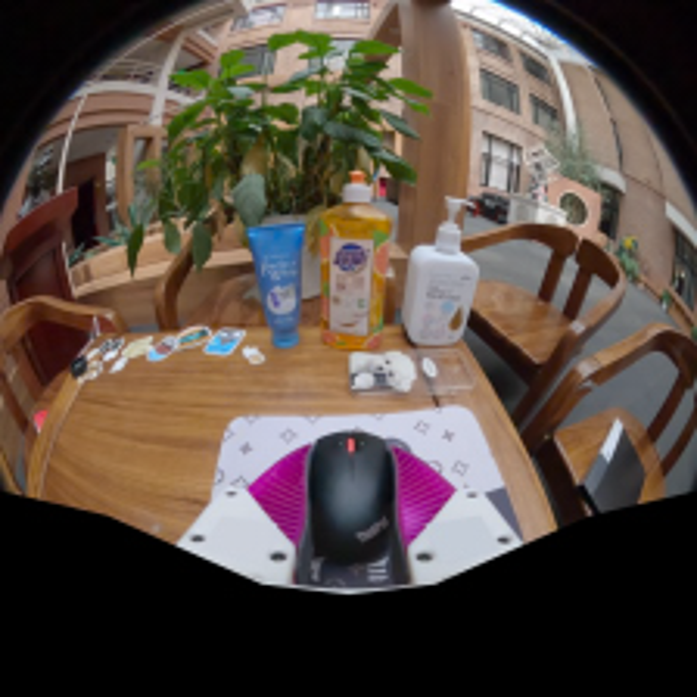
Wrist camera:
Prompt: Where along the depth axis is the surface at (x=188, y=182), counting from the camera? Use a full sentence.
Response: The depth of the surface at (x=188, y=182) is 0.642 metres.

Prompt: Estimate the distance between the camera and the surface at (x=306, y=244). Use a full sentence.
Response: From the look of it, the surface at (x=306, y=244) is 0.685 metres from the camera.

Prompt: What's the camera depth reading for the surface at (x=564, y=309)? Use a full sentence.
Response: From the viewpoint of this photo, the surface at (x=564, y=309) is 0.895 metres away.

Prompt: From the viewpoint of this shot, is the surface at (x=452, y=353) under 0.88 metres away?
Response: Yes.

